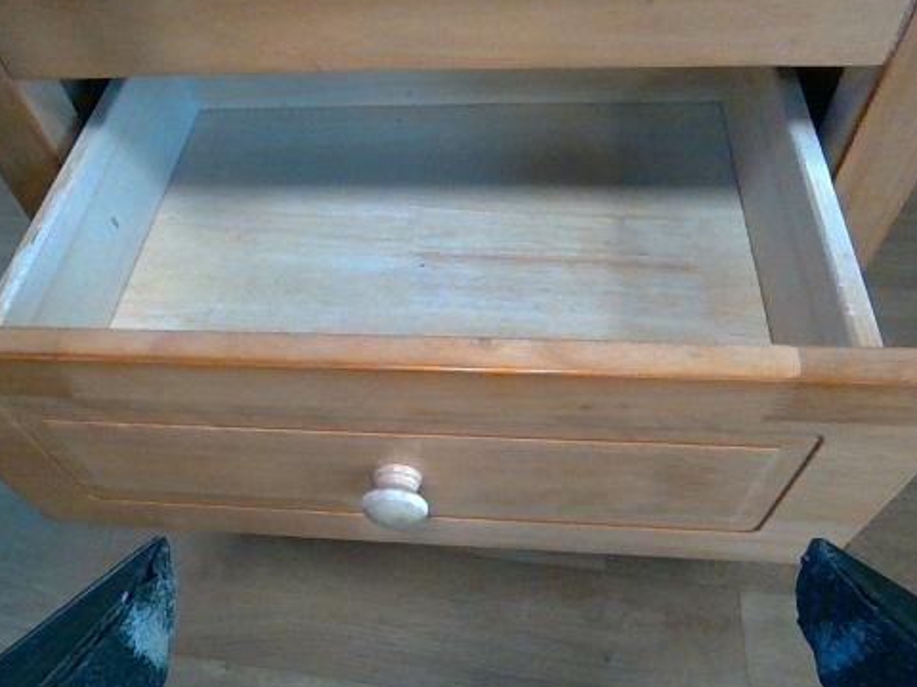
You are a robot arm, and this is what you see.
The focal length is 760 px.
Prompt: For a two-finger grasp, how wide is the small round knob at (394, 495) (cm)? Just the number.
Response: 2.1

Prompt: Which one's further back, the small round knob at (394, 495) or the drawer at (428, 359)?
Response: small round knob

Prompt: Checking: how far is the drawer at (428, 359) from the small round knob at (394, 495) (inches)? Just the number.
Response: 2.6

